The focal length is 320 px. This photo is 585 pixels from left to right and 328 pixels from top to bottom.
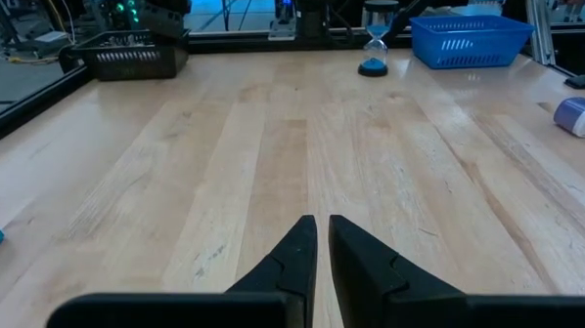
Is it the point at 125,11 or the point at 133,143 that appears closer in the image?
the point at 133,143

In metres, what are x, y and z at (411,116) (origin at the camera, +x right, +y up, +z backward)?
(0.138, 0.055, -0.369)

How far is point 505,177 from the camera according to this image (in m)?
0.272

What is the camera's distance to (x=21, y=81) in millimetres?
2811

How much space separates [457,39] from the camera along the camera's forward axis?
464mm

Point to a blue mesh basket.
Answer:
[473,39]

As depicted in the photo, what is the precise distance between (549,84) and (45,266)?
59.0 centimetres

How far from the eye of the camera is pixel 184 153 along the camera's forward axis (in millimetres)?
318

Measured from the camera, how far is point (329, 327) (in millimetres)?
168

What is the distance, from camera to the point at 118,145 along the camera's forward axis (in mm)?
335

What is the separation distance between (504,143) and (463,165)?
6.8 cm

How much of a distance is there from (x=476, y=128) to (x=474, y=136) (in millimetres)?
19

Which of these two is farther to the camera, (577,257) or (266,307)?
(577,257)

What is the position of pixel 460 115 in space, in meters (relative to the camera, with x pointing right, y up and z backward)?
(0.194, 0.056, -0.367)

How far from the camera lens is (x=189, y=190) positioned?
0.270m

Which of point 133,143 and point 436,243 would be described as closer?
point 436,243

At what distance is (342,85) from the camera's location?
17.80 inches

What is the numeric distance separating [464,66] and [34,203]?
0.564 meters
